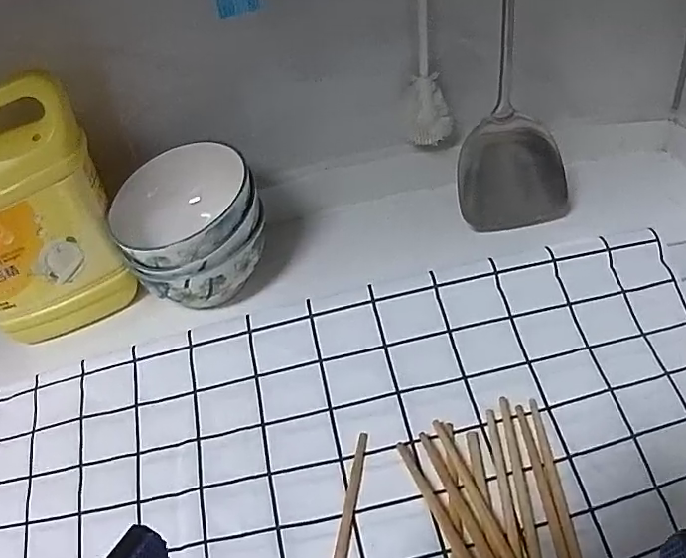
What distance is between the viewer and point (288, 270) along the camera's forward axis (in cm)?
51.5

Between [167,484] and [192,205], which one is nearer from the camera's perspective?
[167,484]

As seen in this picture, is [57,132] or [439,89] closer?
[57,132]

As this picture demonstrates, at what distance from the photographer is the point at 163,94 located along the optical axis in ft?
1.53

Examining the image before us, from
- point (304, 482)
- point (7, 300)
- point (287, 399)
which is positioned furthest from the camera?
point (7, 300)

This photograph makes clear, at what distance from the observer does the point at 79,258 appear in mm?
453

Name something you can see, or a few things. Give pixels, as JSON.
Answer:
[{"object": "metal spatula", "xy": [510, 93]}]

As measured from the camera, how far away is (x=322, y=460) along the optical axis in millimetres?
380

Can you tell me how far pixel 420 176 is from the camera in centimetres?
56.0

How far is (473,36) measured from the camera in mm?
479

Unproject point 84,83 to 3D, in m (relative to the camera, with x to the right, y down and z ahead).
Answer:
(-0.207, -0.159, 0.438)

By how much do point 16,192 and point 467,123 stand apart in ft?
1.25

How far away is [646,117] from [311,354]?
428mm

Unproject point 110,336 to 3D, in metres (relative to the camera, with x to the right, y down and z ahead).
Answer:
(-0.197, 0.043, 0.486)

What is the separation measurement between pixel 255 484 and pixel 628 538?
0.779 ft

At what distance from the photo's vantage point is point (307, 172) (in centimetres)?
54.3

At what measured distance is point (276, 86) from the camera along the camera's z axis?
1.587ft

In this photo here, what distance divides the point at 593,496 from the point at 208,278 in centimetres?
30.7
